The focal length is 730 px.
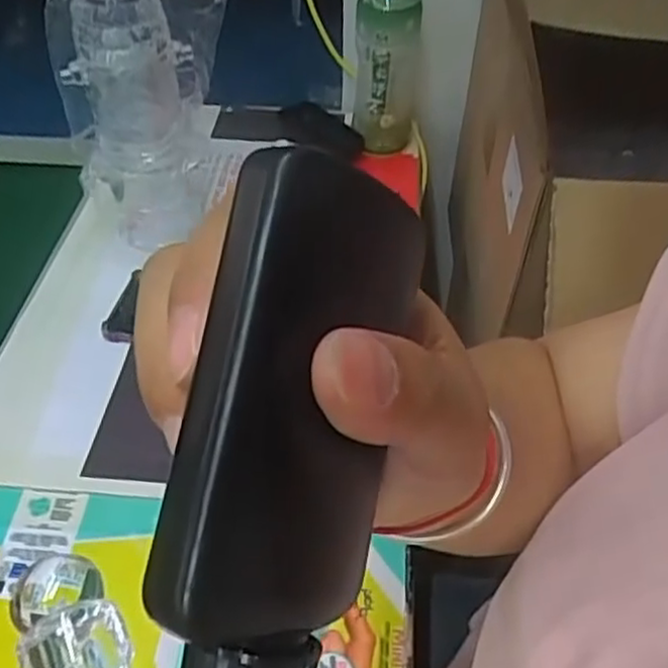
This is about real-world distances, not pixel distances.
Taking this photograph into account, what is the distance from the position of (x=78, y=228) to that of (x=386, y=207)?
567 mm

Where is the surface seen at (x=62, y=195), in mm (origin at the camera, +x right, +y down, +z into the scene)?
(-332, -170, 894)

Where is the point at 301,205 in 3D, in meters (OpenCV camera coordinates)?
(-0.006, -0.024, 0.136)

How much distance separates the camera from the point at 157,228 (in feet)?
2.224

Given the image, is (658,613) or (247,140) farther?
(247,140)

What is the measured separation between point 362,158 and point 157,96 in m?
0.248

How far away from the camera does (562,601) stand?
27.1cm

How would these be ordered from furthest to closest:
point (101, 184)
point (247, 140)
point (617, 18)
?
point (247, 140) → point (101, 184) → point (617, 18)

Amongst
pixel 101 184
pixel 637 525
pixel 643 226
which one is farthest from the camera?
pixel 101 184

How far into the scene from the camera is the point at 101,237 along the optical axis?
67.2 centimetres

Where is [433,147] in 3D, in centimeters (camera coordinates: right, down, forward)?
(12.4, -23.4, 90.4)

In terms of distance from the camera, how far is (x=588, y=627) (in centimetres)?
25.5

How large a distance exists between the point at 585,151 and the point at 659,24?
0.203 m

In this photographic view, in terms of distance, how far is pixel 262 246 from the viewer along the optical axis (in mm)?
128

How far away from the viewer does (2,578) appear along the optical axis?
1.549 ft

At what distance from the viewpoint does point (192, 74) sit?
615 millimetres

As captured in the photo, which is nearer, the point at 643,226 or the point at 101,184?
the point at 643,226

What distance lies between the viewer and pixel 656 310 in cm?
31.4

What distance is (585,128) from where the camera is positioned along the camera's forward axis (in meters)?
0.739

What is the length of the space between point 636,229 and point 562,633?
27.9cm

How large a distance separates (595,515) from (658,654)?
0.064 metres

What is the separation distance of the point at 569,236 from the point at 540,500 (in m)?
0.193

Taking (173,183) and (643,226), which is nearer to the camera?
(643,226)
